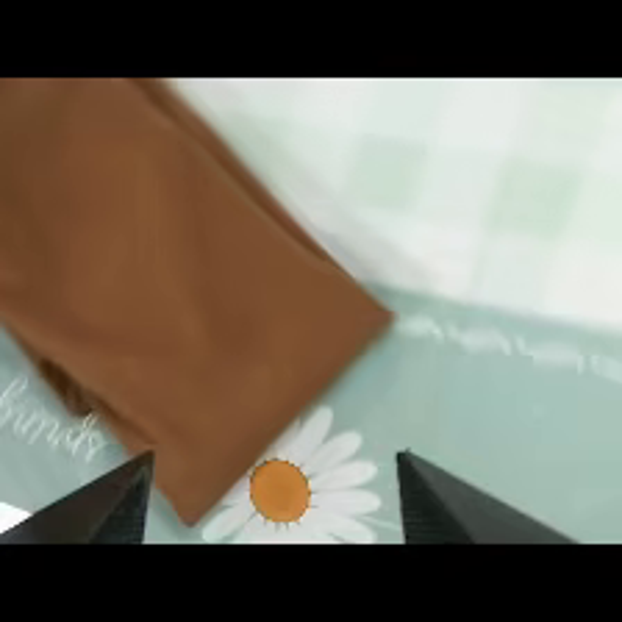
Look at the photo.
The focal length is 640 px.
the surface at (x=401, y=367) camera range ... 14.2 inches
depth reading for the surface at (x=145, y=226) ... 15.4 inches
dist the surface at (x=304, y=101) to the surface at (x=145, y=226) ... 4.7 inches
deeper of the surface at (x=501, y=304) and the surface at (x=79, y=359) ... the surface at (x=79, y=359)
3D distance between the surface at (x=401, y=367) and the surface at (x=354, y=356) ... 1.1 inches
